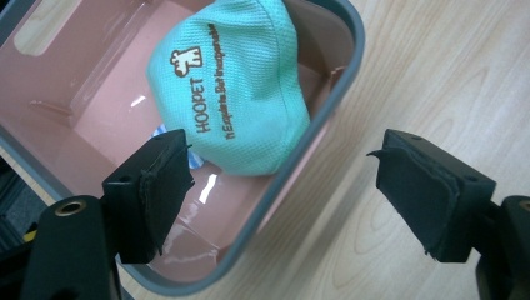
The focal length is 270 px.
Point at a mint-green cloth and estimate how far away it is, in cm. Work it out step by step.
Location: (234, 88)
Opposite edges: (157, 100), (298, 79)
Size in the image = √((298 - 157)² + (100 - 79)²) = 143 px
Physical size ≈ 10.1 cm
Depth = focal length × physical size / size in the image = 270 × 10.1 / 143 = 19.1 cm
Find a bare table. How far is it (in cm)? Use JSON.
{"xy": [438, 75], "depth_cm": 21.7}
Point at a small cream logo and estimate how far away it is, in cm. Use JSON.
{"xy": [185, 60], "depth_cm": 18.2}
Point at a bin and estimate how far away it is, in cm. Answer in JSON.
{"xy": [75, 118], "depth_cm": 28.6}
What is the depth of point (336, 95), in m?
0.15
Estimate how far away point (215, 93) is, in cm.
18.0
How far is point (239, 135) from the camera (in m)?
0.18
